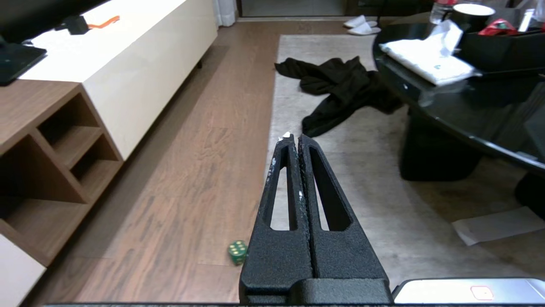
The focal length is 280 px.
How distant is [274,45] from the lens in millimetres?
1854

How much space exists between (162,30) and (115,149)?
0.53 m

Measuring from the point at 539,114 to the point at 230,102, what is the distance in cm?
111.2

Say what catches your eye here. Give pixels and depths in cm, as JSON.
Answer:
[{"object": "black garment", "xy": [340, 85], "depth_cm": 126.8}, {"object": "green die", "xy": [237, 252], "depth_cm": 74.4}]

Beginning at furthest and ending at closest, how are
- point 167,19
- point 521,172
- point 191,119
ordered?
point 191,119
point 167,19
point 521,172

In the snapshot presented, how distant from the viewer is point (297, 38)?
6.358ft

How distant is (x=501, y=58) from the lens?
59.7cm

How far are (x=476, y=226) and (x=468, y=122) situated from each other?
46.5 cm

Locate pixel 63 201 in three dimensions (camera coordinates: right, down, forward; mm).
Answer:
(-561, 117, 776)

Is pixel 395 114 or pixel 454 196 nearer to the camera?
pixel 454 196

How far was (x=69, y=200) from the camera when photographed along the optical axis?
77.1cm

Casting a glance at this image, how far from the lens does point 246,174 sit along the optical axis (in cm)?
101.2

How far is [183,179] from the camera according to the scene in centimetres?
100.7

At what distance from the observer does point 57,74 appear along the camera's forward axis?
0.72 m

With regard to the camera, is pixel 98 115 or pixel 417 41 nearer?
pixel 417 41

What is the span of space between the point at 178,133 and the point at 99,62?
1.499 ft

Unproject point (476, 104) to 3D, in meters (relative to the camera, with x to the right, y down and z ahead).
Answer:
(0.423, -0.111, 0.554)

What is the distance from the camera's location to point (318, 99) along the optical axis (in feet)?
4.41
